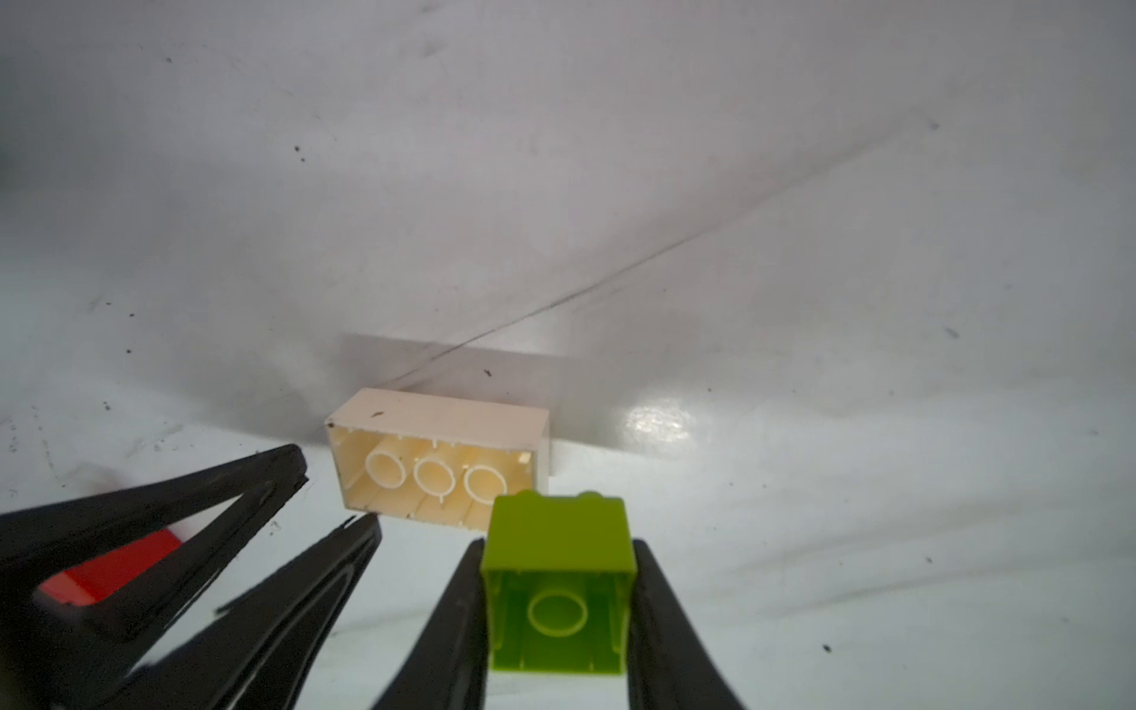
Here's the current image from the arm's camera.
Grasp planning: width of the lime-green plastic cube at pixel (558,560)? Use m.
0.030 meters
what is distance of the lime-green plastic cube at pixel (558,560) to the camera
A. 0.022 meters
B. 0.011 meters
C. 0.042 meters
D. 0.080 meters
D. 0.080 meters
